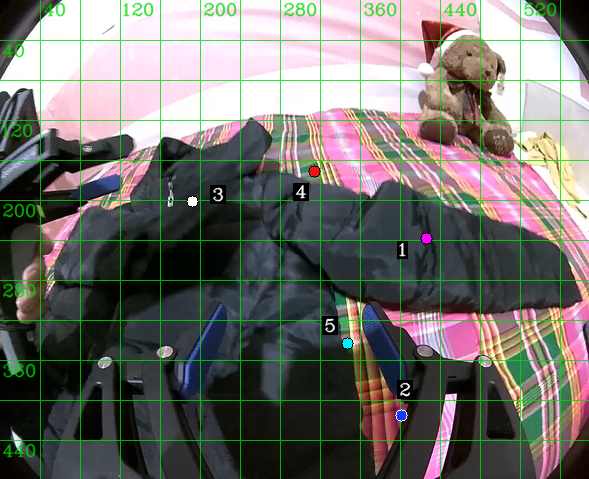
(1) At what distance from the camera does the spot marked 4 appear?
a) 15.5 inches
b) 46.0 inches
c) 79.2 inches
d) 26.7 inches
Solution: a) 15.5 inches
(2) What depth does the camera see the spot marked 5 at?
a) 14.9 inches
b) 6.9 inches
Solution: b) 6.9 inches
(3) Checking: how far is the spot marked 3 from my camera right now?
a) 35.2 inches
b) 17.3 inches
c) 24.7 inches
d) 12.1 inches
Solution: d) 12.1 inches
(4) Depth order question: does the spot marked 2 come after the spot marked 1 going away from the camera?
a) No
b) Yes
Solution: a) No
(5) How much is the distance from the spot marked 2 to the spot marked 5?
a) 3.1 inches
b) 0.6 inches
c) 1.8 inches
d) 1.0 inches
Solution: a) 3.1 inches
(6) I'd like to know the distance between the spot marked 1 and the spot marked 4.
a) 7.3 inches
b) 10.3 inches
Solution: b) 10.3 inches
